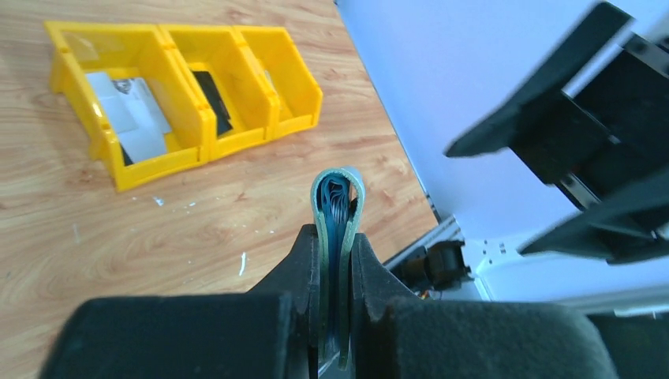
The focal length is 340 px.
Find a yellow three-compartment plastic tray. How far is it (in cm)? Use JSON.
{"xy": [158, 169], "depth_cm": 40.8}
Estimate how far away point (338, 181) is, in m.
0.12
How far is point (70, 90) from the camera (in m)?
0.38
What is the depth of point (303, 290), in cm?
8.3
